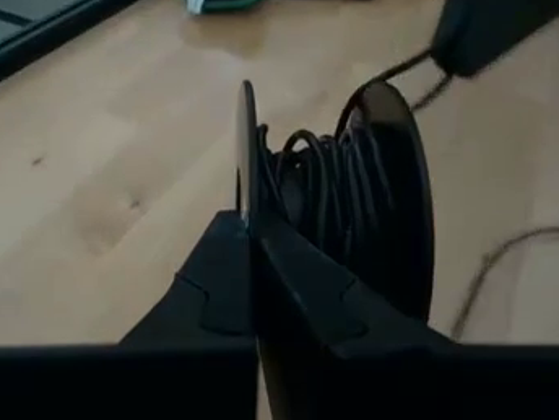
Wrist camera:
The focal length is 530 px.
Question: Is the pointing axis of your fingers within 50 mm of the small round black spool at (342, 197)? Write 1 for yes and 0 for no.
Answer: 1

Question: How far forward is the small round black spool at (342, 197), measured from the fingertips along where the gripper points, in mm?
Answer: 17 mm

